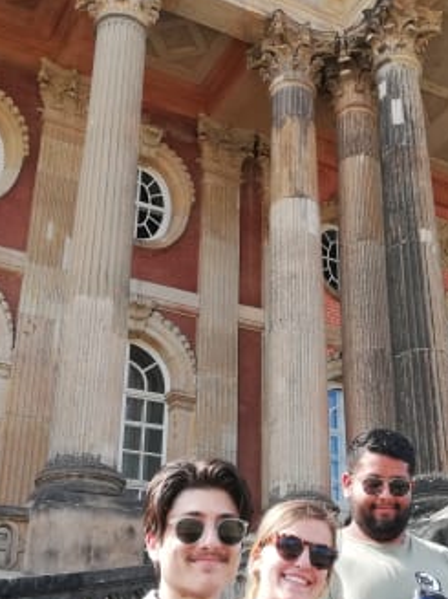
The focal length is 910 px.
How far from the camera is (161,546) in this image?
78.7 inches

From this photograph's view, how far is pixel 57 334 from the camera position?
560 inches

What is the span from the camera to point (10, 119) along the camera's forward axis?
1579 centimetres

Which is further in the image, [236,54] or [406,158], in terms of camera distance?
[236,54]

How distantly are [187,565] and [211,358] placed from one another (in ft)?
43.5

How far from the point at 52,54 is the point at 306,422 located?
337 inches

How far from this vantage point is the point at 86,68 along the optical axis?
16.3 metres

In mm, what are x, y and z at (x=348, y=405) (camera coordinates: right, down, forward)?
(1675, 1427, 12158)

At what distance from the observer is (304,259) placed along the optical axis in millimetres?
12465

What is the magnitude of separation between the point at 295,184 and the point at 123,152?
2520 millimetres

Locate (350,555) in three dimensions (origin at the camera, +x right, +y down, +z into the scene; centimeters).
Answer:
(42, 84, 297)

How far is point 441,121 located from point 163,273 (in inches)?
257

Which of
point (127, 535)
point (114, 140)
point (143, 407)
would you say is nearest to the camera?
point (127, 535)

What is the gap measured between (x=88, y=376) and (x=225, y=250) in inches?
241

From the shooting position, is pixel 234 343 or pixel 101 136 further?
pixel 234 343

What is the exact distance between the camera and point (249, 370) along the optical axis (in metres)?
15.6

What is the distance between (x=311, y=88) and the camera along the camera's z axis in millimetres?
13939

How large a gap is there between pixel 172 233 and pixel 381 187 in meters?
4.36

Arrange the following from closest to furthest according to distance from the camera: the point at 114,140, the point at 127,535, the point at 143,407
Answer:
the point at 127,535, the point at 114,140, the point at 143,407

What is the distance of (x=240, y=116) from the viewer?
17026 mm

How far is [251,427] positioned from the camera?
49.5ft

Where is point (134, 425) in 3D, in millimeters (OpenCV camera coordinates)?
(-1404, 2004, 14720)

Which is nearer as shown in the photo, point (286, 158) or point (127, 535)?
point (127, 535)
